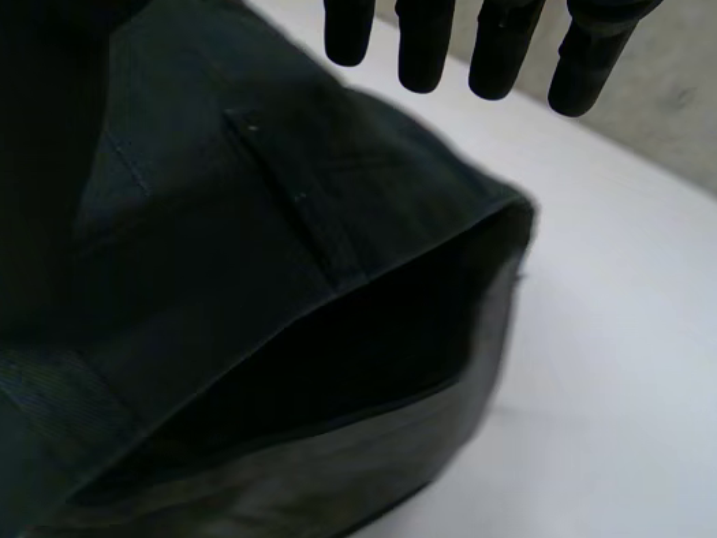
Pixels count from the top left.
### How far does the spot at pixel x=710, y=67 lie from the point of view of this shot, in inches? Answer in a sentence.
The z-distance from the camera to the spot at pixel x=710, y=67 is 23.1in.

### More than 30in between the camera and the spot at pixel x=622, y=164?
no

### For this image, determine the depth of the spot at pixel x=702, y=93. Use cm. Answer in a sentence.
The estimated depth of the spot at pixel x=702, y=93 from the camera is 60.0cm.

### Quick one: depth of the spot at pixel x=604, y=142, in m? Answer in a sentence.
The spot at pixel x=604, y=142 appears at a camera distance of 0.653m.

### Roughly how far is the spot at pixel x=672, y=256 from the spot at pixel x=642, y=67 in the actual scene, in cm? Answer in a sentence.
As the crow flies, the spot at pixel x=672, y=256 to the spot at pixel x=642, y=67 is 24.2cm.

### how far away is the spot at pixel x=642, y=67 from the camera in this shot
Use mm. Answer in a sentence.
From where the picture was taken, the spot at pixel x=642, y=67 is about 621mm away.

